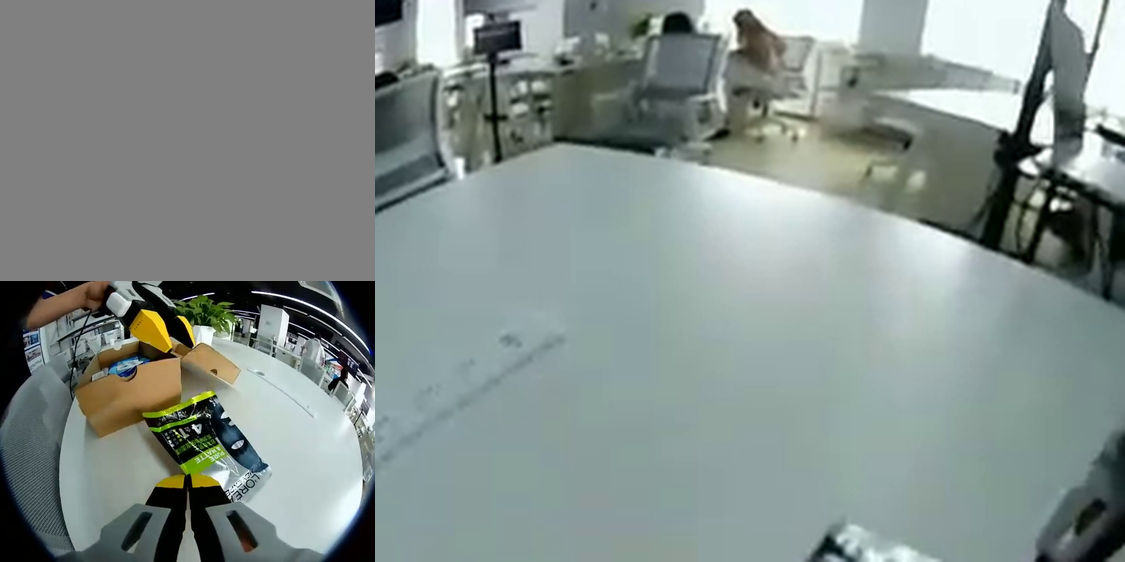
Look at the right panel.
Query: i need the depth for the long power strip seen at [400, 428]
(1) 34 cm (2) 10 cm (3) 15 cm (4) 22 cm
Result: 1
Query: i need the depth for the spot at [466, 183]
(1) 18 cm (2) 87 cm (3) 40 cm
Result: 2
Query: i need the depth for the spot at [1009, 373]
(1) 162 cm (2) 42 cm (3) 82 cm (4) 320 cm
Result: 2
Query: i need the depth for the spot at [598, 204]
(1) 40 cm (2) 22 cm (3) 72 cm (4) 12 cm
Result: 3
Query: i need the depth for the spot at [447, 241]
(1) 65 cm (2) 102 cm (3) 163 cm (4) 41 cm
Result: 1
